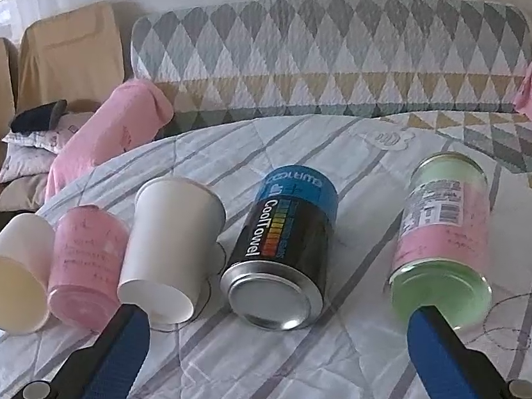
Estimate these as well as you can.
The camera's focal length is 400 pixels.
[request] How much jaw opening does the CoolTowel can require? Round it.
[reply] about 6cm
[request] How far is the CoolTowel can from where the picture was taken? Round it.
[reply] about 23cm
